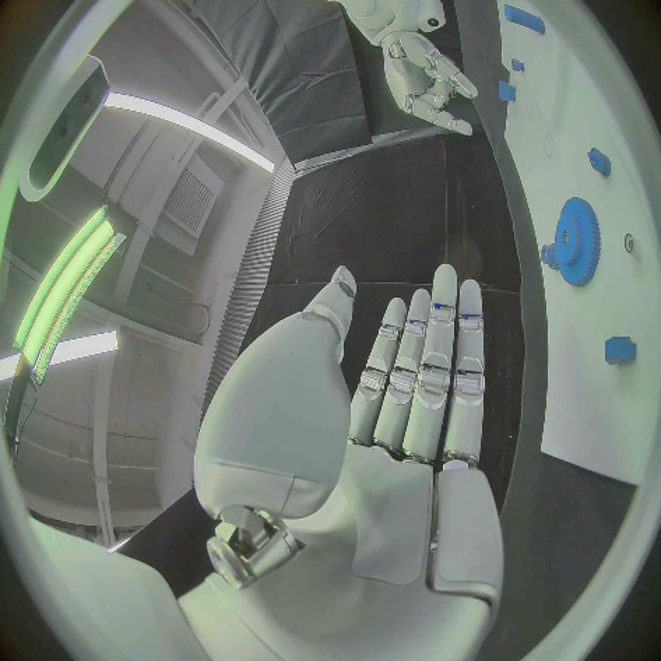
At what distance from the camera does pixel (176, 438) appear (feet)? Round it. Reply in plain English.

5 feet or so.

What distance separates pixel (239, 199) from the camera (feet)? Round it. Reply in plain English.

Its depth is about 6 feet.

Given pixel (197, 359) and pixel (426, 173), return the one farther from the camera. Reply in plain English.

My answer is pixel (197, 359).

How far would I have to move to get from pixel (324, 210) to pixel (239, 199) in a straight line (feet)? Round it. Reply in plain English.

About 4 feet apart.

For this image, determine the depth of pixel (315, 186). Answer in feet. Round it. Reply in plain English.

Approximately 4 feet.

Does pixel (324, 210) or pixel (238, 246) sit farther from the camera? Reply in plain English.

Pixel (238, 246) is deeper.

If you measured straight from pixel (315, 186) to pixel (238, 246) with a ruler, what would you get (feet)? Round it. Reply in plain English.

Around 3 feet, point to point.

